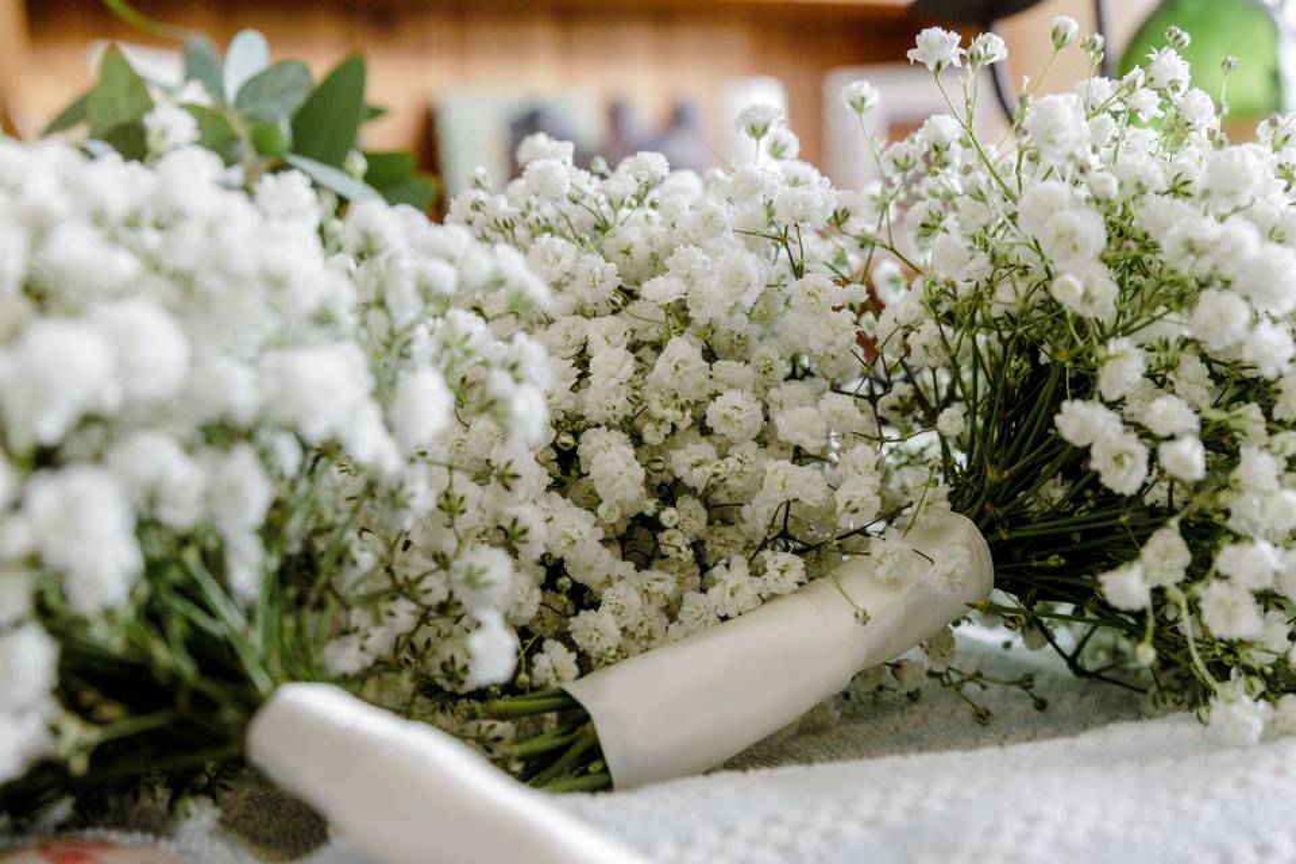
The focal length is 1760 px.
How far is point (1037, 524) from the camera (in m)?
0.49
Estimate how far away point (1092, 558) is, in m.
0.49
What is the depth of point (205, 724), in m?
0.39
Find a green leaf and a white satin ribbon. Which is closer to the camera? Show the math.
Green leaf: pixel (332, 115), depth ≈ 55.9 cm
White satin ribbon: pixel (768, 664), depth ≈ 45.7 cm
Depths: 45.7 < 55.9
Closer to the camera: white satin ribbon
